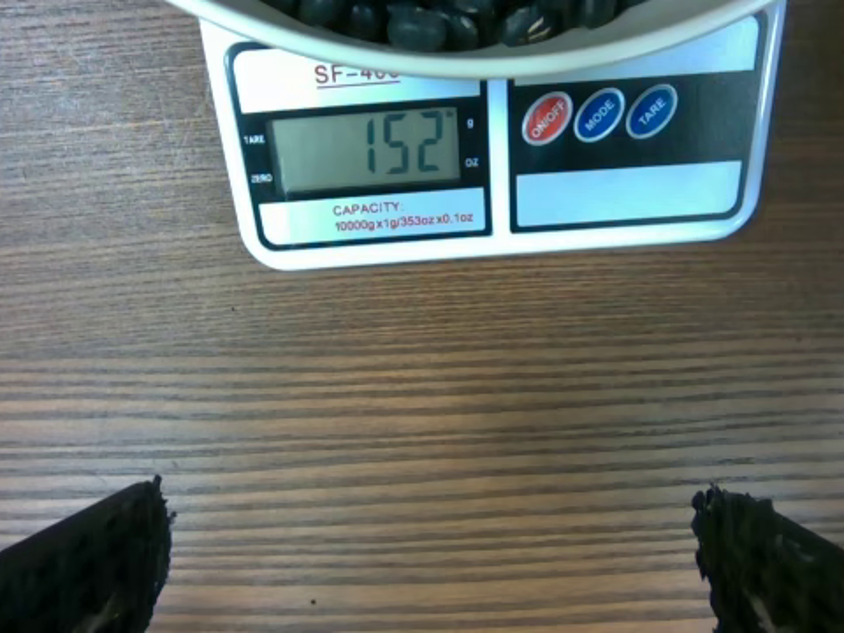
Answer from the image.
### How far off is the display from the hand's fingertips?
4.1 inches

